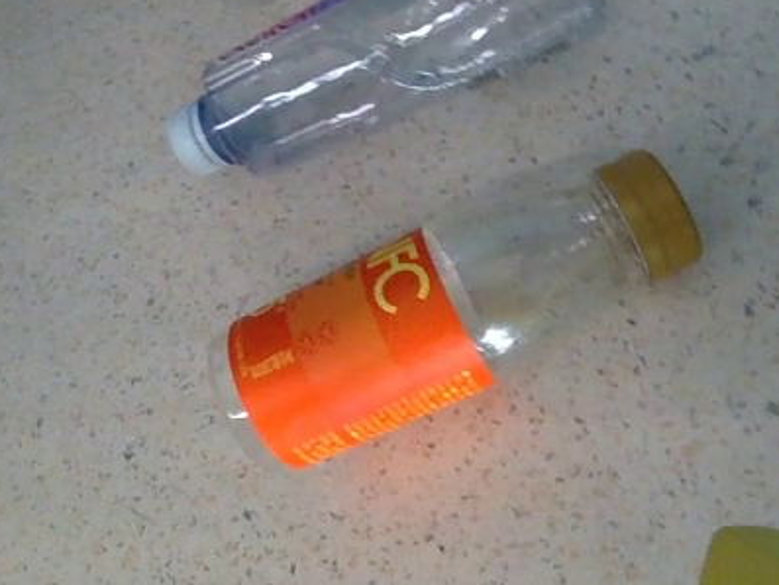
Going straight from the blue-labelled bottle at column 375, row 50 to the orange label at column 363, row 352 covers 0.124 metres.
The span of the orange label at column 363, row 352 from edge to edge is 0.073 metres.
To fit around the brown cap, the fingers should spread 0.017 metres.
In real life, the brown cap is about 0.040 metres long.
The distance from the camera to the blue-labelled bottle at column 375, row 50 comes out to 0.293 metres.
